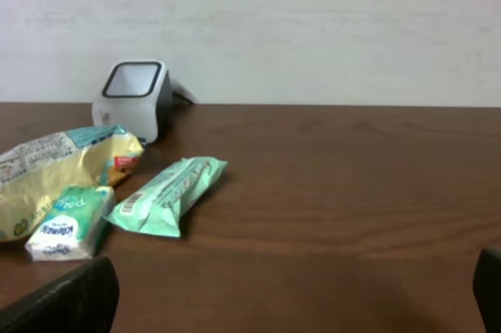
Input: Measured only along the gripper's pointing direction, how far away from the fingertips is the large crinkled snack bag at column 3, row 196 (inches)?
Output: roughly 7.6 inches
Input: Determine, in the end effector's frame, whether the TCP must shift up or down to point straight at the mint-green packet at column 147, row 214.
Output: down
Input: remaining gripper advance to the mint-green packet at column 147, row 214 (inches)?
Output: roughly 8.0 inches
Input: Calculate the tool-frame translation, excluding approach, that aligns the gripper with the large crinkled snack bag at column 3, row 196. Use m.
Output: 0.255 metres to the left and 0.087 metres down
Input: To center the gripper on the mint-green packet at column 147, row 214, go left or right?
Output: left
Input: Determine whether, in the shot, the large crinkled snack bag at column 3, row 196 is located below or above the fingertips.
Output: above
